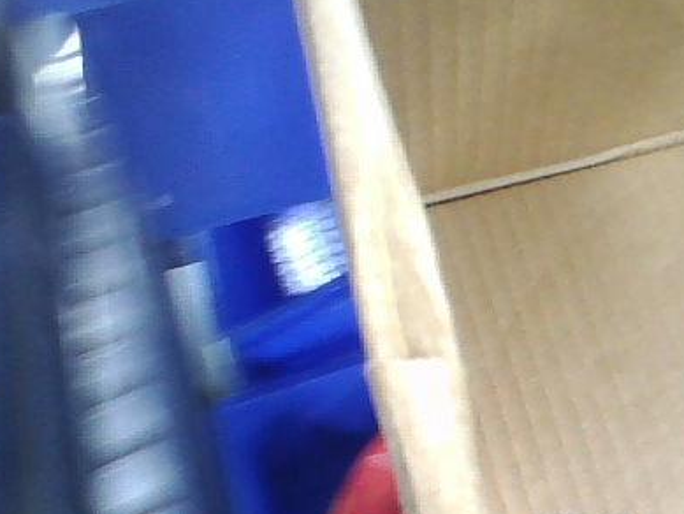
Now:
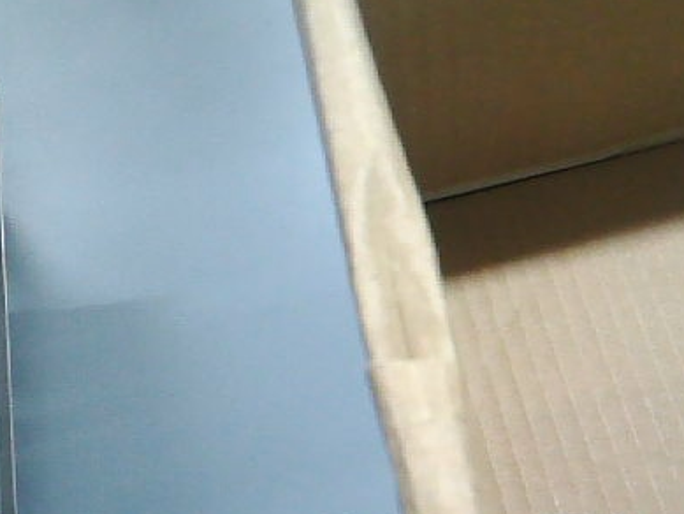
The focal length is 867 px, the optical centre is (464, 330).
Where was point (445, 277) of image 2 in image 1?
[446, 277]
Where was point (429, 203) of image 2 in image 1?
[430, 204]
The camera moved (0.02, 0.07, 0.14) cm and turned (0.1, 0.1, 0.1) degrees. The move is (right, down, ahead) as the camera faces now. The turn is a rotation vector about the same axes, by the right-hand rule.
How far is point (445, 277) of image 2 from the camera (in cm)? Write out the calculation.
Match in image 1: (446, 277)
Lens distortion: small
Without the rotation = (446, 277) rotated by (-0.1, -0.1, -0.1) degrees = (444, 279)
Shift in y = 279 - 277 = 2 px, too small to triangulate
Estimated depth ~ 31.9 cm
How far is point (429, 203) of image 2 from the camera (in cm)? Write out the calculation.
Match in image 1: (430, 204)
Lens distortion: small
Without the rotation = (430, 204) rotated by (-0.1, -0.1, -0.1) degrees = (428, 206)
Shift in y = 206 - 203 = 3 px, too small to triangulate
Estimated depth ~ 32.2 cm
